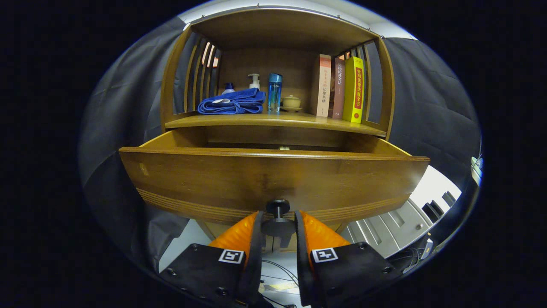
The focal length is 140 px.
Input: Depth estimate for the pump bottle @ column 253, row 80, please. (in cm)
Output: 49.1 centimetres
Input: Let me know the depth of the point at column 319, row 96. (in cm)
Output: 41.0 centimetres
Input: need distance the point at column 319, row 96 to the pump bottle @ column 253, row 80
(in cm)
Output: 28.6 centimetres
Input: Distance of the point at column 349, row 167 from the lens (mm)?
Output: 138 millimetres
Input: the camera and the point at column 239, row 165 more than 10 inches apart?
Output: no
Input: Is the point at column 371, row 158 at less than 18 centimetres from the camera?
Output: yes
